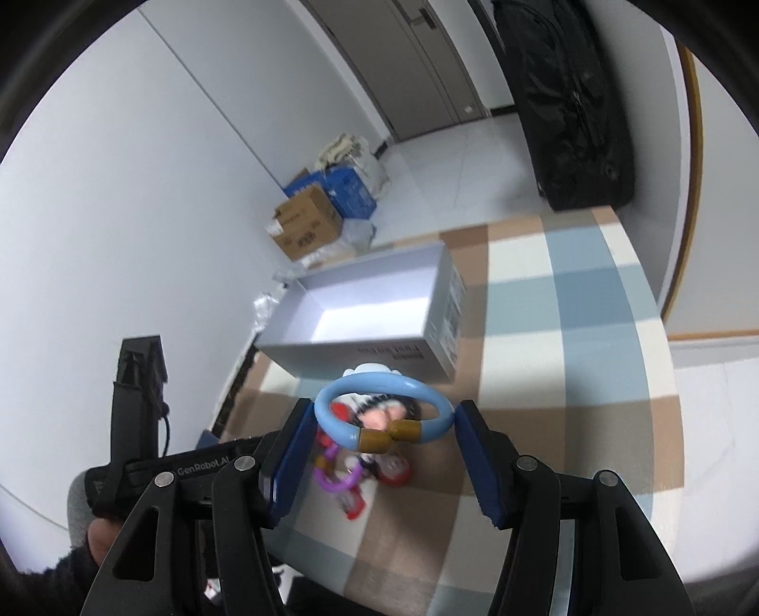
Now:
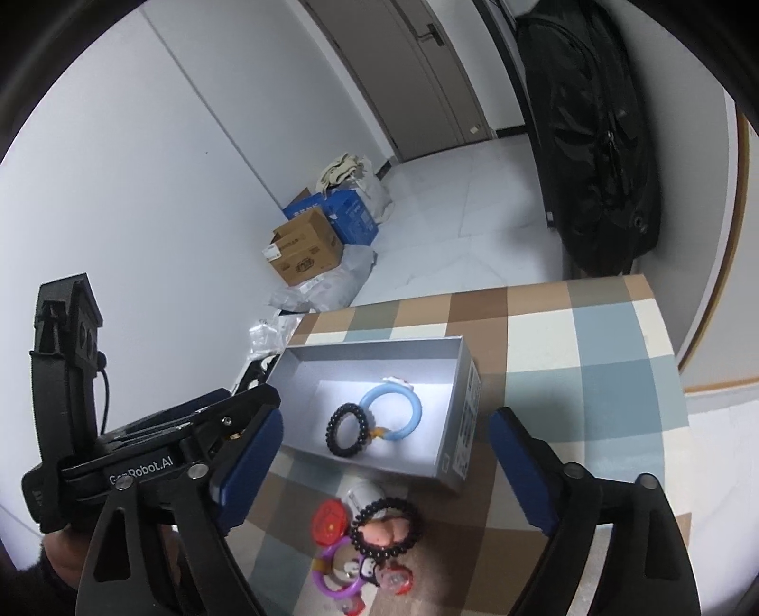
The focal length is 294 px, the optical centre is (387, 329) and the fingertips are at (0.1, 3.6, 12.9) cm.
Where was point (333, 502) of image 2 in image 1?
[336, 403]
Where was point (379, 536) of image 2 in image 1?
[377, 419]
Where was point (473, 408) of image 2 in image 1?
[458, 307]
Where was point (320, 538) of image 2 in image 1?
[324, 441]
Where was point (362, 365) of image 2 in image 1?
[361, 285]
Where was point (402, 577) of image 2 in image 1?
[399, 461]
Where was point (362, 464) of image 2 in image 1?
[360, 340]
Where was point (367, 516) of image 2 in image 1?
[366, 407]
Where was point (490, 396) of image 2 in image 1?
[474, 301]
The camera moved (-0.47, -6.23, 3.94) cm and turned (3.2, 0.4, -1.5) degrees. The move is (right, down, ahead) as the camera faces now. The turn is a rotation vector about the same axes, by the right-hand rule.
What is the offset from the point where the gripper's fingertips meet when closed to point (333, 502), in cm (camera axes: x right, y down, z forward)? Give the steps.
Match in image 1: (336, 403)
Lens distortion: too large to triangulate
Estimated depth ~ 20.7 cm
Right of the camera ~ -4.4 cm
Down from the camera ~ 14.2 cm
From the fingertips = (right, down, depth) - fingertips = (-4.4, 14.2, 20.7) - (0.1, 3.6, 12.9) = (-4.5, 10.6, 7.8) cm
Between the fingers? no
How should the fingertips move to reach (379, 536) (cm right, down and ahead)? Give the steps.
Match in image 1: (377, 419)
Lens distortion: too large to triangulate
Estimated depth ~ 16.2 cm
Right of the camera ~ -0.6 cm
Down from the camera ~ 14.0 cm
From the fingertips = (right, down, depth) - fingertips = (-0.6, 14.0, 16.2) - (0.1, 3.6, 12.9) = (-0.7, 10.4, 3.3) cm
Between the fingers? no
